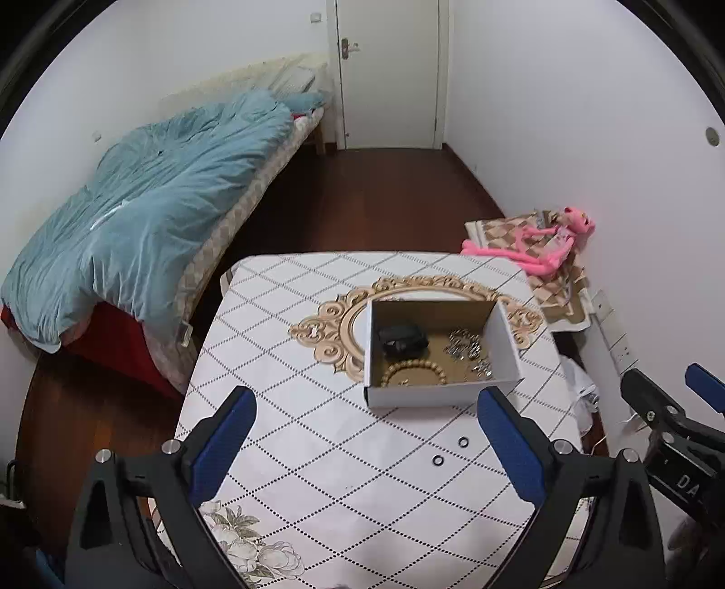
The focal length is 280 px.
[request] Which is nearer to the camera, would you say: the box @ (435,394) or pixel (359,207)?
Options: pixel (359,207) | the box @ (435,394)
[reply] the box @ (435,394)
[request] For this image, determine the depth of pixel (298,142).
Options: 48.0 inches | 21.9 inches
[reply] 48.0 inches
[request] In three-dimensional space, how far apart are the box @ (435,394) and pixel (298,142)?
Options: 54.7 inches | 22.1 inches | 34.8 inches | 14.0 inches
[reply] 54.7 inches
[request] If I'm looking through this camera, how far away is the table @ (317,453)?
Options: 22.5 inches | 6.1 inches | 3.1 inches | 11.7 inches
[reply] 11.7 inches
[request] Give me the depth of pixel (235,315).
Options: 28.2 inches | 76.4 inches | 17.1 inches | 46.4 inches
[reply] 17.1 inches
